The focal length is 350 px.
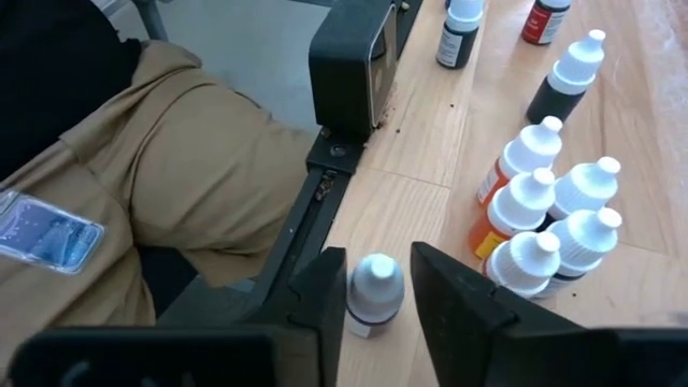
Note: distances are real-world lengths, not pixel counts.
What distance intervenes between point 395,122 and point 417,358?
0.11 m

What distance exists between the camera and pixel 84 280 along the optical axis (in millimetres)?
360

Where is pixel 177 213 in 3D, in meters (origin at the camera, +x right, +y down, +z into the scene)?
(-0.210, 0.024, 0.434)

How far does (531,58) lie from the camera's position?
207mm

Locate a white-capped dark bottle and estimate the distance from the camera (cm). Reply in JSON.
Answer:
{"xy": [375, 296], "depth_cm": 10.7}

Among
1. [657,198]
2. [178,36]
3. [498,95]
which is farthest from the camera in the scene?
[178,36]

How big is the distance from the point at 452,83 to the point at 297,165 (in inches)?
11.31

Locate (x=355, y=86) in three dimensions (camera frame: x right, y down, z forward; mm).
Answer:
(4, -44, 141)

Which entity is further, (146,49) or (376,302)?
(146,49)

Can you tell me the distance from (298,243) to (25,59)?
14.34 inches

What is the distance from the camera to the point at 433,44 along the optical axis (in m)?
0.22

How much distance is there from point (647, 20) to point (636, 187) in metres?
0.14

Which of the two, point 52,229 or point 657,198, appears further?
point 52,229

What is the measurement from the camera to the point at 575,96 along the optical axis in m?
0.16

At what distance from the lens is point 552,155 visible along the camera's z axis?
0.390ft

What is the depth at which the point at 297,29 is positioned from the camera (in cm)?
148.9

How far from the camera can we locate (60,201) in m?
0.37

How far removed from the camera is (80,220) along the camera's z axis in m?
0.38
